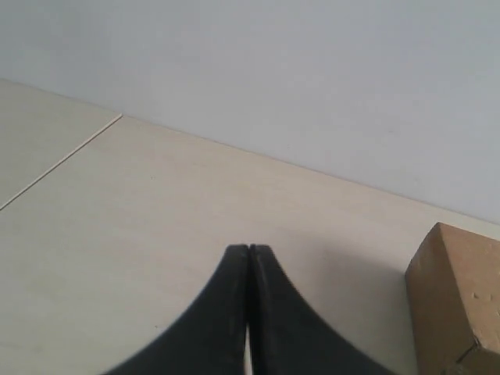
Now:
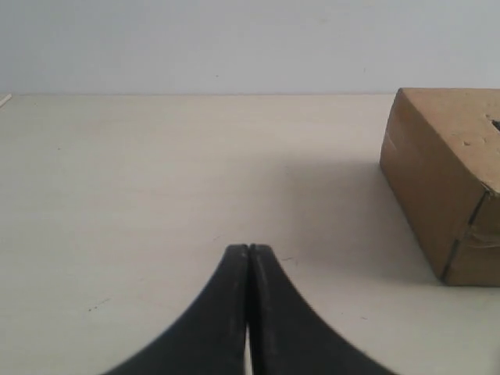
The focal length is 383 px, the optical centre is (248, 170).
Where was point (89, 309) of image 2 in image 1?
[154, 327]
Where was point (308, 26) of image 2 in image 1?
[377, 132]
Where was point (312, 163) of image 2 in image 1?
[347, 255]
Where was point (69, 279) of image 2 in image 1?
[144, 297]
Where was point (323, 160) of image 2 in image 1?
[358, 255]
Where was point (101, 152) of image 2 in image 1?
[183, 192]
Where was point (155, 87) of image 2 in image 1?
[235, 142]
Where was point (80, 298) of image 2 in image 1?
[150, 316]
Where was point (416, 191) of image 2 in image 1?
[427, 315]
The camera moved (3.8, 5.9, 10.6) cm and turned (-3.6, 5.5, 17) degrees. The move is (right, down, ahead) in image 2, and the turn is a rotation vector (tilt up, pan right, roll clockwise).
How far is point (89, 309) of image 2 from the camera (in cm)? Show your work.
Match in image 1: (154, 327)
Lens distortion: small
With the camera's turn undone = (154, 327) rotated by (3.6, -5.5, -17) degrees = (164, 329)
Parallax in x = 164 - 89 = 75 px
Pixels from centre = 164 - 248 = -84 px
Depth = (focal length * move right - pixels from centre * move ahead) / parallax = (383 * 3.8 - (-84) * 10.6) / 75 = (1455.4 - (-890.4)) / 75 = 2345.8 / 75 = 31.3 cm
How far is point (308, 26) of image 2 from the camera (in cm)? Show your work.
Match in image 1: (377, 132)
Lens distortion: small
With the camera's turn undone = (377, 132) rotated by (3.6, -5.5, -17) degrees = (319, 79)
Parallax in y = 79 - 26 = 53 px
Pixels from centre = 79 - 170 = -91 px
Depth = (focal length * move down - pixels from centre * move ahead) / parallax = (383 * 5.9 - (-91) * 10.6) / 53 = (2259.7 - (-964.6)) / 53 = 3224.3 / 53 = 60.8 cm
